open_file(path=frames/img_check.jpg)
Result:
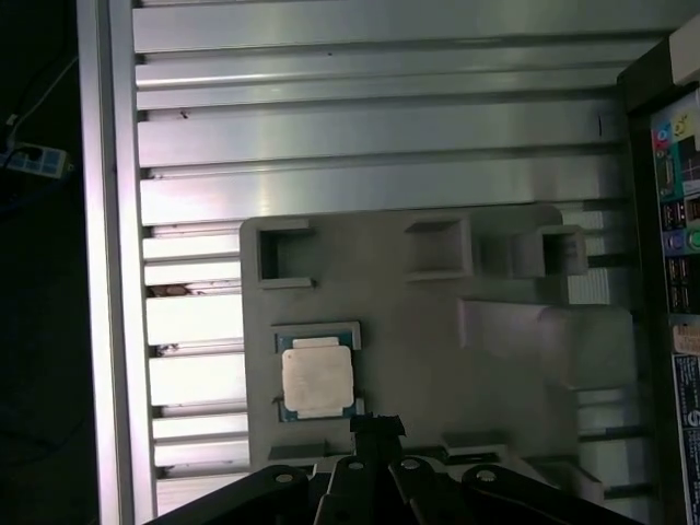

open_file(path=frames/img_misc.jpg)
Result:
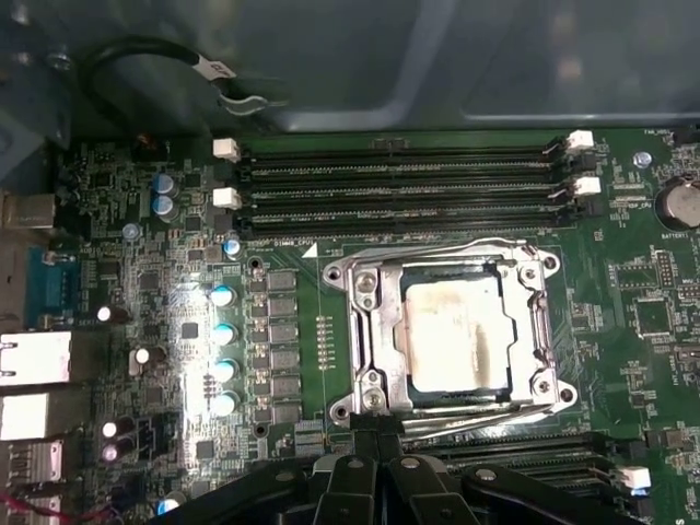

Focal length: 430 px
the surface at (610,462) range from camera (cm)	17.0
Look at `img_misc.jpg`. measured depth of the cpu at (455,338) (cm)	17.5
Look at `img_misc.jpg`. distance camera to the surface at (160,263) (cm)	17.9
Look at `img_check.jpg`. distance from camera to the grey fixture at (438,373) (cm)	28.6
